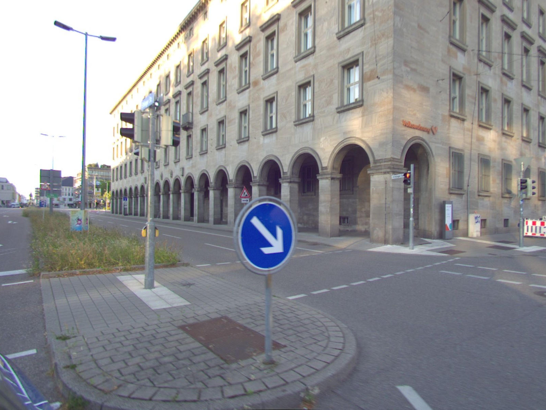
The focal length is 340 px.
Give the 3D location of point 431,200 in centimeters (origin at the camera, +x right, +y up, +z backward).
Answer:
(801, 20, -1693)

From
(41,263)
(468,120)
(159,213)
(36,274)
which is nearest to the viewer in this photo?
(36,274)

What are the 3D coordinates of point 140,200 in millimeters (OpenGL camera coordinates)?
(-19621, 674, -51199)

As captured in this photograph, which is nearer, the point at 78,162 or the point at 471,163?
the point at 78,162

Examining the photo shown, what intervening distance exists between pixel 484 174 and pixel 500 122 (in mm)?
4283

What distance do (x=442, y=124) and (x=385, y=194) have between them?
18.3 feet

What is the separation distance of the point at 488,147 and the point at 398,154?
9.26 m

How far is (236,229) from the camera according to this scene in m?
24.6

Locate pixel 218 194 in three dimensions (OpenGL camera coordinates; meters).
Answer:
(-4.79, 0.86, -30.41)

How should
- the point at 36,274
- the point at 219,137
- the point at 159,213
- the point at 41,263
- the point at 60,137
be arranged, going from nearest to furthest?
the point at 36,274 → the point at 41,263 → the point at 219,137 → the point at 60,137 → the point at 159,213

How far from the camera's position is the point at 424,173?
17.3m

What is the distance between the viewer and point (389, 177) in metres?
15.1

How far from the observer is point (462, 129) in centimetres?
1866

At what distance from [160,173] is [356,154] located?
28909mm

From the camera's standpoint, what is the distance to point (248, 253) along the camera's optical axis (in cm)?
1197

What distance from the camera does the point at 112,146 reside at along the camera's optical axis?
6868cm

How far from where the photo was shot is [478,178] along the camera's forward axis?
19.7m

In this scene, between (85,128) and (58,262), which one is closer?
(58,262)

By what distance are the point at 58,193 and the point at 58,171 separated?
2.48 metres

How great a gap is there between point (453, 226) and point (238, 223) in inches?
613

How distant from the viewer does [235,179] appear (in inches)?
1067

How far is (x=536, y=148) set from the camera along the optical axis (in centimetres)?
2528
